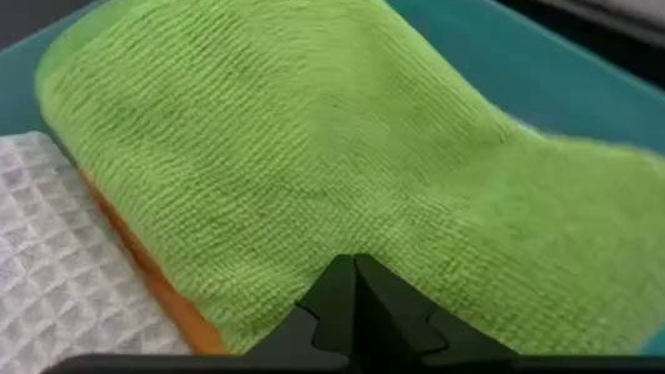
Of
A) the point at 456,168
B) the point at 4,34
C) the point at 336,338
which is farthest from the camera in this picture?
the point at 4,34

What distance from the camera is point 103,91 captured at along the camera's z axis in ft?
0.35

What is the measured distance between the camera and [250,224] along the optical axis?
109 mm

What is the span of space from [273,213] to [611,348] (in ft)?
0.31

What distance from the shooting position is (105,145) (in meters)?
0.11

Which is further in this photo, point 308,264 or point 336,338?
point 308,264

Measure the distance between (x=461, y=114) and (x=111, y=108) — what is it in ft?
0.33

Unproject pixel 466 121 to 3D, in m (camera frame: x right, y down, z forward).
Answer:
(0.040, -0.020, 0.126)

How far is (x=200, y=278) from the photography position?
103 millimetres

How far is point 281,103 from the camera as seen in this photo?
0.385 ft

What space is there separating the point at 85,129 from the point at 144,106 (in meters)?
0.02

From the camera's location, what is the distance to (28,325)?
10.0 cm

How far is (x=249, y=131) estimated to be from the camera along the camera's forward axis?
0.372 ft

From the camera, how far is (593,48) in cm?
21.6

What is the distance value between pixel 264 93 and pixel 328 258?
0.05 meters

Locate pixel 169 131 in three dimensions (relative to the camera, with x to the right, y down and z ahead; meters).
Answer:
(-0.044, -0.015, 0.109)

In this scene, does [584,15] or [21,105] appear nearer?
[21,105]

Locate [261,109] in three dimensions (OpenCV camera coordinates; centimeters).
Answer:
(-2.0, -2.2, 11.6)

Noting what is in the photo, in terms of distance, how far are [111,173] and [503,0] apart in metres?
0.22

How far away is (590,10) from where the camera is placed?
0.727 feet

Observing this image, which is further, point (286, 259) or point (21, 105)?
point (21, 105)

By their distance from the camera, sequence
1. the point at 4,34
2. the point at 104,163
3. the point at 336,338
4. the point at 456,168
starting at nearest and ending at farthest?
the point at 336,338 → the point at 104,163 → the point at 456,168 → the point at 4,34

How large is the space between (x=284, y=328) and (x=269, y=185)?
53mm
